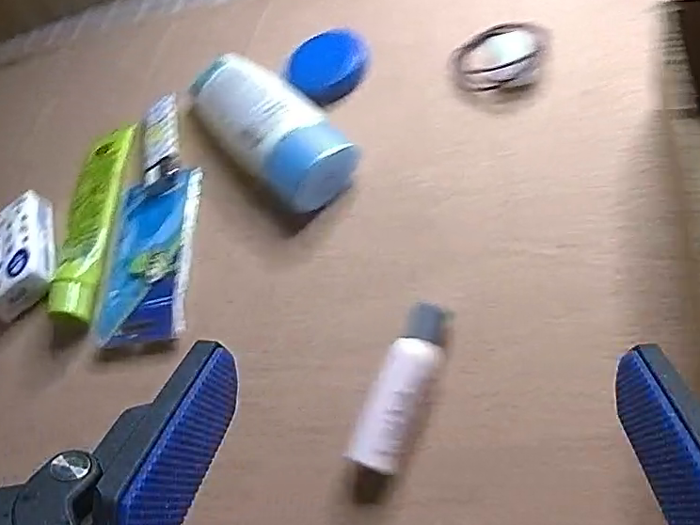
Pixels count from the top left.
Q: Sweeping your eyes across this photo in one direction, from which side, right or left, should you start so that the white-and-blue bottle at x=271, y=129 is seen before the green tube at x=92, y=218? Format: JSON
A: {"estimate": "right"}
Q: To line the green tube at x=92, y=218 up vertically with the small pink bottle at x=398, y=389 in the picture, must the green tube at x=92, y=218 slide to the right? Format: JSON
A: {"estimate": "yes"}
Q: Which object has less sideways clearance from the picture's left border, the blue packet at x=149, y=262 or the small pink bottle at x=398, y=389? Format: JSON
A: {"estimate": "the blue packet"}
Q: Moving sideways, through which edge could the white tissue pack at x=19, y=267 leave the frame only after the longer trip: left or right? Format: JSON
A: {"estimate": "right"}
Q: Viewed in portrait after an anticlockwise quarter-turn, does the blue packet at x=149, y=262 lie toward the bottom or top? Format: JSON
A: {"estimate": "bottom"}
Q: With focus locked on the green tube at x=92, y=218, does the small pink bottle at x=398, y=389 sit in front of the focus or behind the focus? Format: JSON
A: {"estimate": "in front of the focus"}
